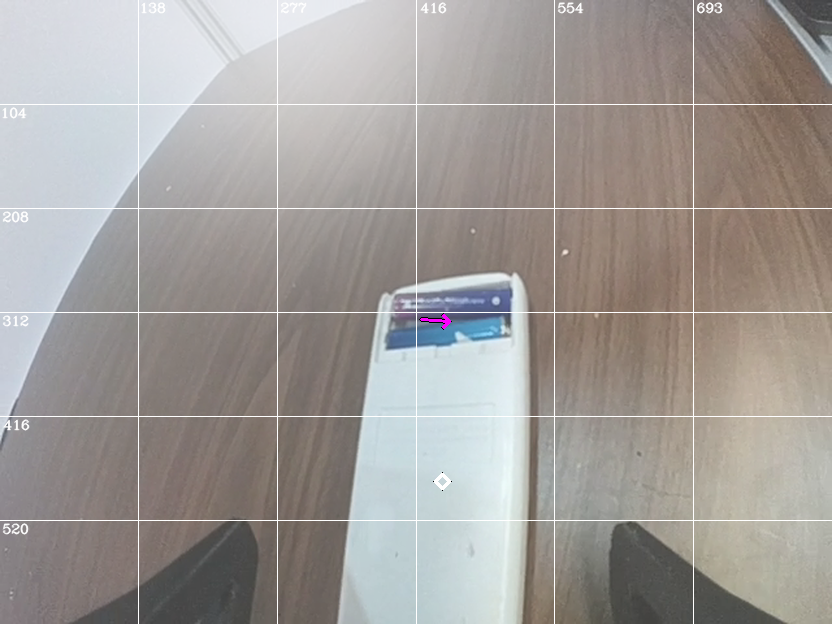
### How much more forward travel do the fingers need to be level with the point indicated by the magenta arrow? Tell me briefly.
I'd say 7.2 cm.

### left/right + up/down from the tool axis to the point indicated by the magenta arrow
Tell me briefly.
Slide 0.6 cm right and 2.7 cm up.

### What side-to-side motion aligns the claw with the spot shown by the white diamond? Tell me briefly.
Approximately 0.3 cm right.

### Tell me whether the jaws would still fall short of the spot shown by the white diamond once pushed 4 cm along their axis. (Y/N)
N

